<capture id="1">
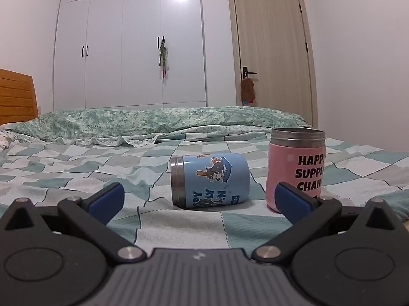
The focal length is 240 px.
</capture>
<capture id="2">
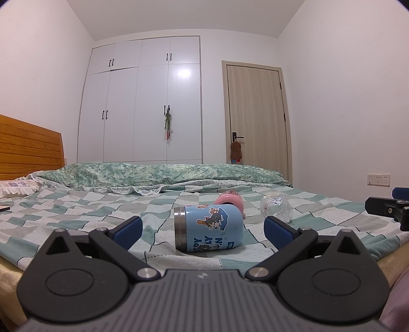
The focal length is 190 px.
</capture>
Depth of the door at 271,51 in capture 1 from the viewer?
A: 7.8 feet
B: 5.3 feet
A
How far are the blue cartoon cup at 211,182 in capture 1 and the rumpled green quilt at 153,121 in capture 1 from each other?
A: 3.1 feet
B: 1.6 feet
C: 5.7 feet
A
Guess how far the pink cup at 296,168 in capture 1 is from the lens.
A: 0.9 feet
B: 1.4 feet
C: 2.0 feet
A
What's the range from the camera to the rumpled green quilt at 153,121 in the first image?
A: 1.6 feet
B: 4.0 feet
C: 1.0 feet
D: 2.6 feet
B
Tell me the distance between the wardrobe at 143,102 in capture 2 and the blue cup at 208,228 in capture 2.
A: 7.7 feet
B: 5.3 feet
A
